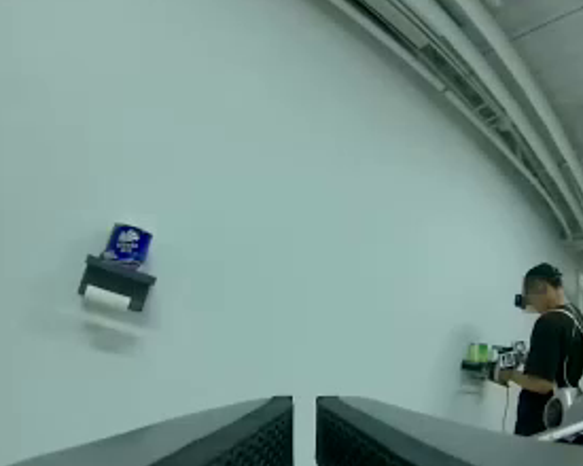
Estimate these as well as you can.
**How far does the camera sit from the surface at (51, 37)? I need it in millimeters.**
Depth: 726 mm.

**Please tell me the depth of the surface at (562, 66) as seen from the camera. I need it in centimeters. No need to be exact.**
The depth is 152 cm.

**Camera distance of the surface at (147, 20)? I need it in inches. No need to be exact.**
Looks like 35 in.

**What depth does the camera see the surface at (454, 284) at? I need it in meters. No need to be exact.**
1.56 m, roughly.

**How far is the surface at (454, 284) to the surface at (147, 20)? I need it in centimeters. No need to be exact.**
About 177 cm, straight-line.

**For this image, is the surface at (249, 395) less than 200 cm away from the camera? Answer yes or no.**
yes

